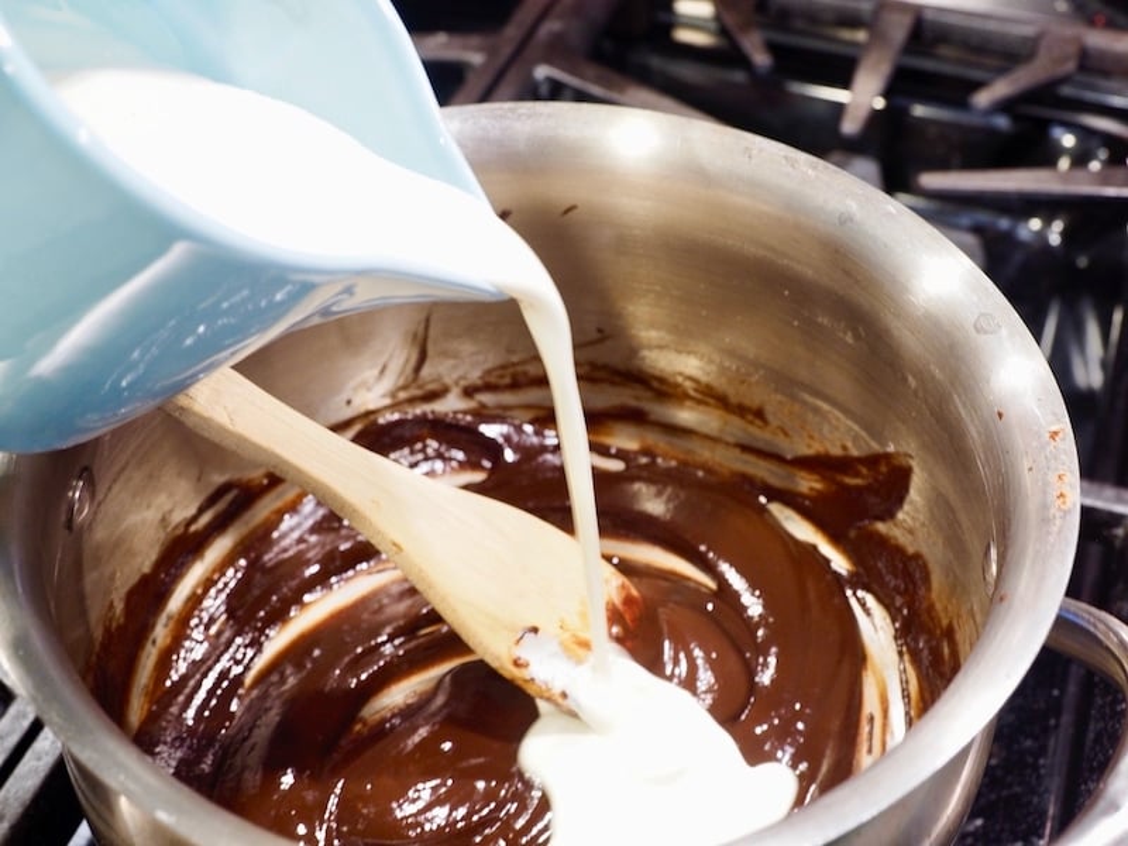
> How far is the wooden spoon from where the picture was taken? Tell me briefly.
Its depth is about 16.2 inches.
